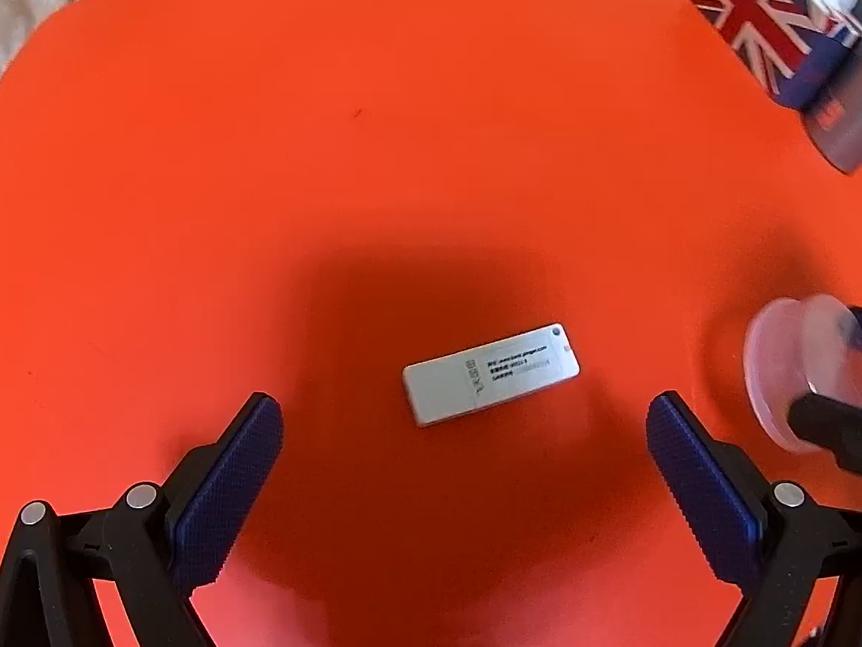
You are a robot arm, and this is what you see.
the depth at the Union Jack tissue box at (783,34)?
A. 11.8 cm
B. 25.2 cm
B

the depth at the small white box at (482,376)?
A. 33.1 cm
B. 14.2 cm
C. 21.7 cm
B

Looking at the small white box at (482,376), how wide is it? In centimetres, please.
1.9 cm

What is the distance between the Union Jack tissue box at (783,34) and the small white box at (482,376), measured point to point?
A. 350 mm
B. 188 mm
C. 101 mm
A

